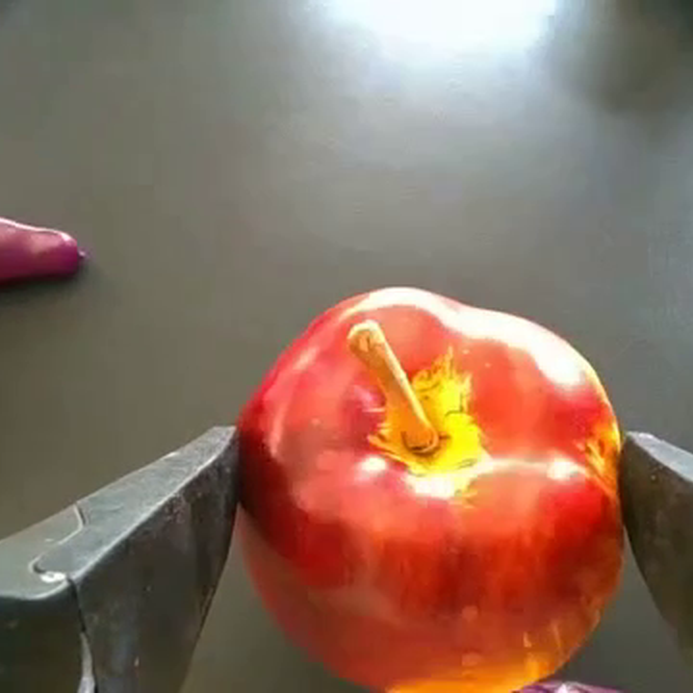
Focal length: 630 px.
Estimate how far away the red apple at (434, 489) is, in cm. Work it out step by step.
True size ≈ 6.0 cm
Edges: (241, 489), (616, 489)
Size in pixels = 616 - 241 = 375 px
Distance = focal length × true size / size in pixels = 630 × 6.0 / 375 = 10.1 cm
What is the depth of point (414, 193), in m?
0.225
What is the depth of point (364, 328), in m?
0.096
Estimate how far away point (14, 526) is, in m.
0.175
